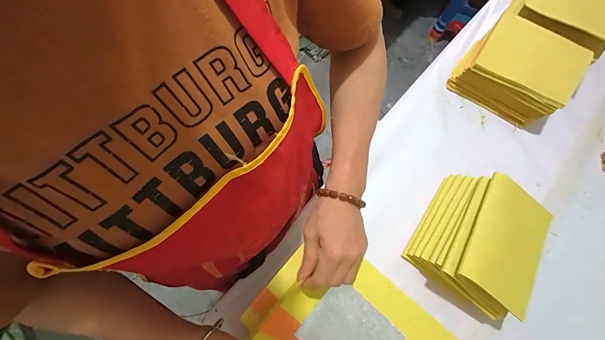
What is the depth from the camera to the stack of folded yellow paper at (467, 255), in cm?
37.9
